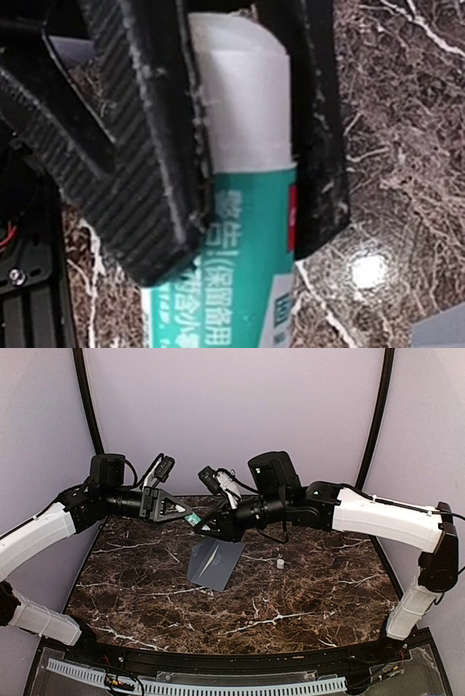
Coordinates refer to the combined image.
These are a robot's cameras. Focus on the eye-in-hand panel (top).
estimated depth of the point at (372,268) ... 40.9 cm
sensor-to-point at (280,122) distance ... 7.9 cm
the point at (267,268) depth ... 7.8 cm
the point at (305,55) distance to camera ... 8.8 cm
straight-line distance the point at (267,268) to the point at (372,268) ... 35.0 cm
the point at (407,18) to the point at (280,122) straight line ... 49.9 cm
